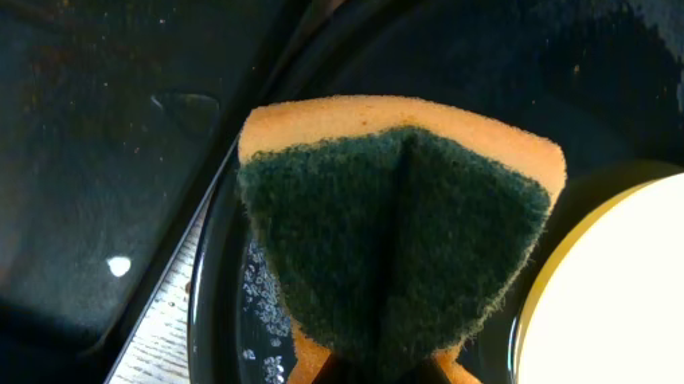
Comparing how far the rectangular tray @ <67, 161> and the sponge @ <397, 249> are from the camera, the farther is the rectangular tray.
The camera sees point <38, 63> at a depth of 0.161 meters.
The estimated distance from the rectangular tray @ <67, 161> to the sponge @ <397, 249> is 0.146 meters.
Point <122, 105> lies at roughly 0.168 meters from the camera.
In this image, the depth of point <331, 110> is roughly 0.077 meters.
